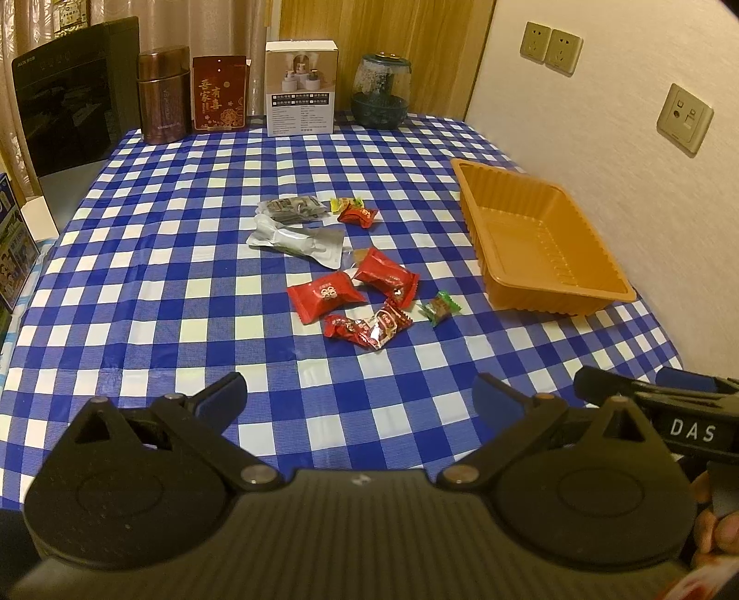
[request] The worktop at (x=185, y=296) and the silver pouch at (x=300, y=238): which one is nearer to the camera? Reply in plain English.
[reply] The worktop is nearer the lens.
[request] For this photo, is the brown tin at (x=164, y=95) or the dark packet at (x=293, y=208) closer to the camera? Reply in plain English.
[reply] The dark packet is in front.
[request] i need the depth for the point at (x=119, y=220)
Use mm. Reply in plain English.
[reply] Close to 393mm.
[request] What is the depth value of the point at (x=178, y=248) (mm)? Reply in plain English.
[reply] 375mm from the camera.
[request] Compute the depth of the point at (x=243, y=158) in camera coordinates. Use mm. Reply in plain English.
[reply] That's 545mm.
